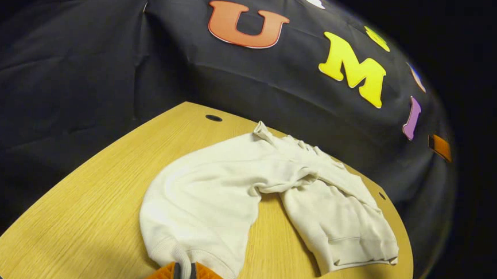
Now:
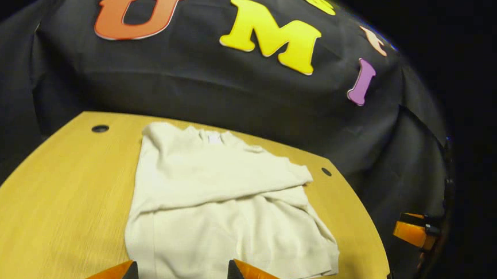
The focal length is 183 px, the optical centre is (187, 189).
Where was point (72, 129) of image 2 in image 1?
[182, 112]
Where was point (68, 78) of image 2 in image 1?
[176, 66]
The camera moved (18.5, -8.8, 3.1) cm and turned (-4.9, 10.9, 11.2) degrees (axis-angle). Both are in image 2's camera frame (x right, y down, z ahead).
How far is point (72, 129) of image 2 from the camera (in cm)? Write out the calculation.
In image 1: (182, 112)
Lens distortion: too large to triangulate
Estimated depth ≈ 42.8 cm
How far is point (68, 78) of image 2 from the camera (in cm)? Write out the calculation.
In image 1: (176, 66)
Lens distortion: too large to triangulate
Estimated depth ≈ 43.8 cm
